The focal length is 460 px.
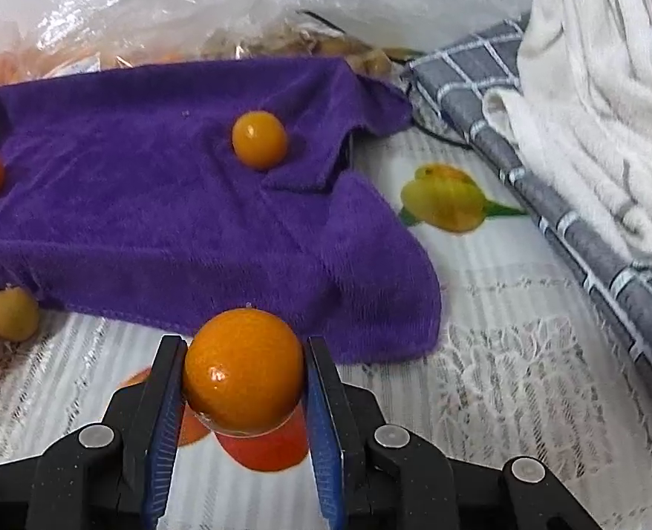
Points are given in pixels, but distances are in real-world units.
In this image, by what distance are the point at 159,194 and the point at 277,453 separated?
0.17m

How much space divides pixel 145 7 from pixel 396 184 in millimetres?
272

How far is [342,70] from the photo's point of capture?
11.79 inches

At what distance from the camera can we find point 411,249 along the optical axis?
0.624 feet

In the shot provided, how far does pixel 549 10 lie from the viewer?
0.28 meters

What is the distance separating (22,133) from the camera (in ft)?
1.05

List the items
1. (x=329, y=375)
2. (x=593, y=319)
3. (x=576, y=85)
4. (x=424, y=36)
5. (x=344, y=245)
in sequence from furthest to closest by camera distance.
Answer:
(x=424, y=36) → (x=576, y=85) → (x=593, y=319) → (x=344, y=245) → (x=329, y=375)

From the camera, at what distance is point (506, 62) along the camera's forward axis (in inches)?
11.74

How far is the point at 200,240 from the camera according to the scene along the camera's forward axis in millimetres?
227

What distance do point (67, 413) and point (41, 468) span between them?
124 millimetres

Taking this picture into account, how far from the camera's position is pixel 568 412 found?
16.6 cm

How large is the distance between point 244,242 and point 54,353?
0.356 ft

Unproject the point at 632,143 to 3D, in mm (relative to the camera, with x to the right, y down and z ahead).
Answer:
(162, -57, 192)

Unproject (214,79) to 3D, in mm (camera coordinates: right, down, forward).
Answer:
(-81, -140, 318)

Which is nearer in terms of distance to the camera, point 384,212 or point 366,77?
point 384,212

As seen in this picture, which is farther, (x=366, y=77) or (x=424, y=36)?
(x=424, y=36)

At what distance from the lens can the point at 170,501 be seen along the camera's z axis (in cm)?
14.4
